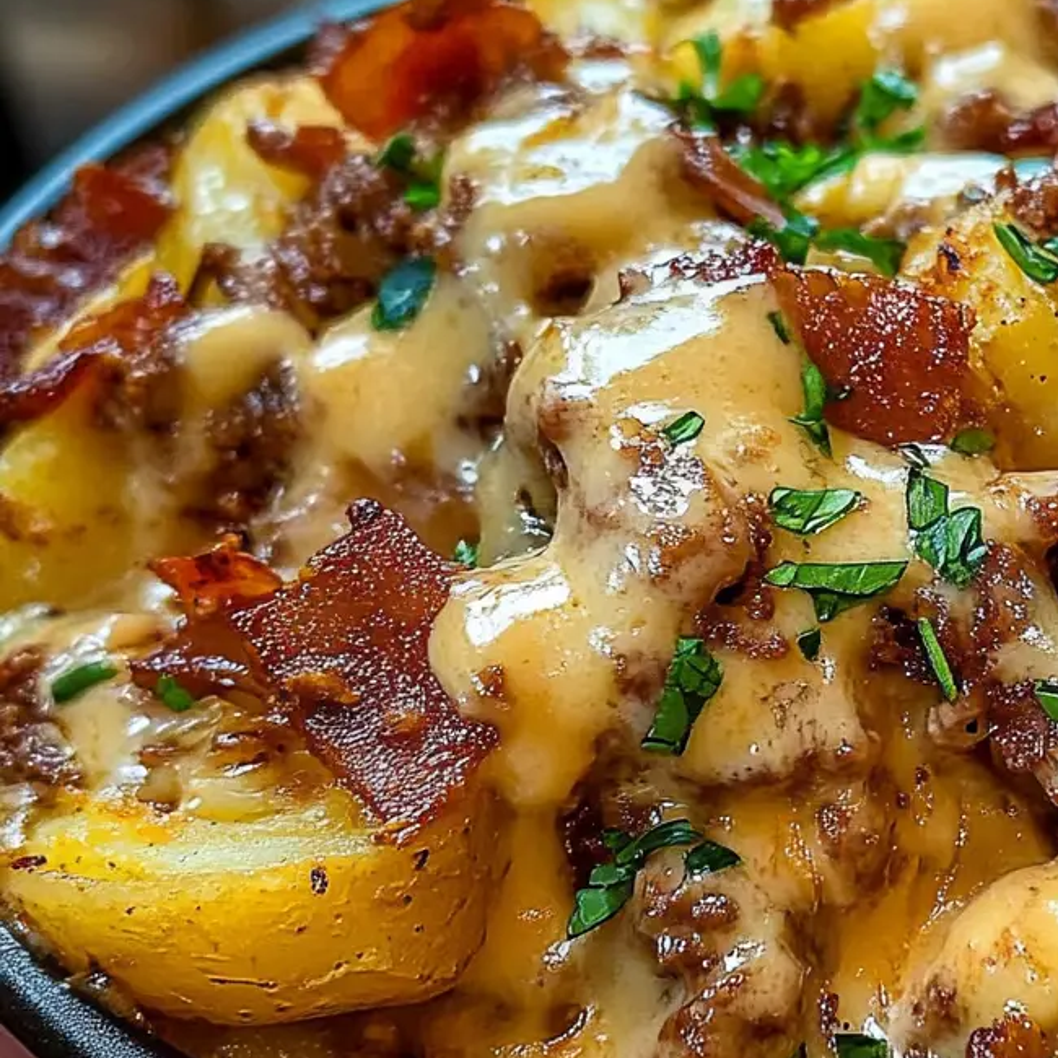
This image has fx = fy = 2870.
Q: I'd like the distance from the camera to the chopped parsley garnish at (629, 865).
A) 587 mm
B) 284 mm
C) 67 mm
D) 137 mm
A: B
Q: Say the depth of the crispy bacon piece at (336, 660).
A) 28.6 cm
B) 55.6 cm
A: A
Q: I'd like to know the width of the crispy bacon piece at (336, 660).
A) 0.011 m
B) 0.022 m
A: B
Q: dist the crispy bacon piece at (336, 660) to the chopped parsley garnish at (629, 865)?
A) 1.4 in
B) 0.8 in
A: A
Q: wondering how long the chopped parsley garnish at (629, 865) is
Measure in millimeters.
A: 16 mm
